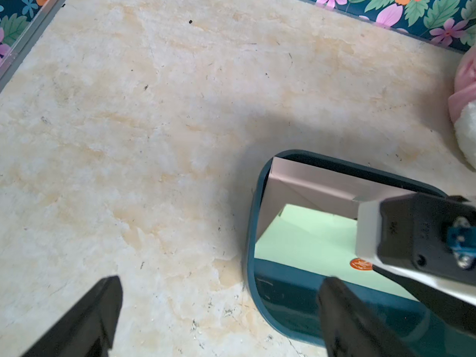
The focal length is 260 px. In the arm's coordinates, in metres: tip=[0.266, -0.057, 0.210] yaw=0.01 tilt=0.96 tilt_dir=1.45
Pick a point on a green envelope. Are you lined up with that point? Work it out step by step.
Green envelope: at (306, 249)
Spot straight below the gripper: (191, 287)
Gap right in the picture: about 0.108 m
Gap up in the picture: about 0.031 m
Picture right, in the arm's axes = (cos(yaw), sin(yaw)) = (cos(0.01), sin(0.01)) = (1.000, 0.010)
Picture up, in the arm's axes = (-sin(yaw), cos(yaw)) = (-0.010, 1.000)
Move = gap right * picture right + gap up * picture up = 0.108 * (1.000, 0.010) + 0.031 * (-0.010, 1.000) = (0.108, 0.032) m
Goal = tip + move = (0.266, -0.057) + (0.108, 0.032) = (0.374, -0.025) m
Distance to move = sqrt(0.108^2 + 0.032^2) = 0.113 m
Lined up (within 0.02 m)? 0.113 >= 0.02, so no
